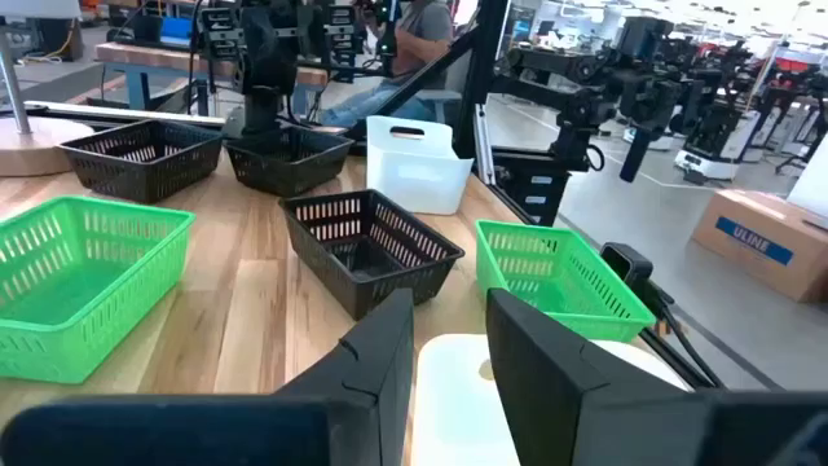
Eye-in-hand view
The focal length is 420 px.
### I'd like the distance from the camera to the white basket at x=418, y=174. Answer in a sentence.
The white basket at x=418, y=174 lies at roughly 551 mm from the camera.

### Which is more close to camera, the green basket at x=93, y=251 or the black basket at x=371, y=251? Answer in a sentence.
The green basket at x=93, y=251 and the black basket at x=371, y=251 differ in depth, and the closer of them is the green basket.

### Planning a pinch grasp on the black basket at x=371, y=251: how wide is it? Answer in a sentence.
The real width of the black basket at x=371, y=251 is roughly 174 mm.

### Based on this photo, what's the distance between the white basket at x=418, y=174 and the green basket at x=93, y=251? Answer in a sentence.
In the real scene, the white basket at x=418, y=174 and the green basket at x=93, y=251 are separated by 354 mm, point to point.

